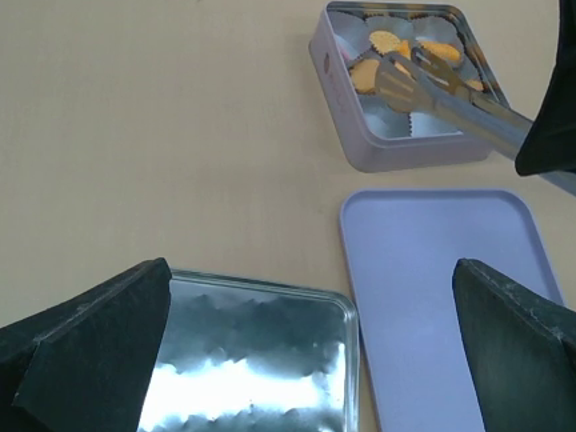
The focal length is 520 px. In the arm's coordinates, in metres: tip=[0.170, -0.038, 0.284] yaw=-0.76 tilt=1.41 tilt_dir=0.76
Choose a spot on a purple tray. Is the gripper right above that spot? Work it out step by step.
Purple tray: pixel (406, 238)
Where the gripper would land: (214, 411)
Error right in the image ~ 0.166 m
Error up in the image ~ 0.163 m
Image right, in the arm's axes = (cos(yaw), sin(yaw)) = (cos(-0.76), sin(-0.76)) = (0.725, -0.689)
Image up, in the arm's axes = (-sin(yaw), cos(yaw)) = (0.689, 0.725)
Move = error right * image right + error up * image up = 0.166 * (0.725, -0.689) + 0.163 * (0.689, 0.725) = (0.233, 0.004) m
Target = tip + move = (0.170, -0.038) + (0.233, 0.004) = (0.403, -0.034) m
Length of the move = sqrt(0.233**2 + 0.004**2) = 0.233 m
Lined up (within 0.02 m)? 0.233 >= 0.02, so no
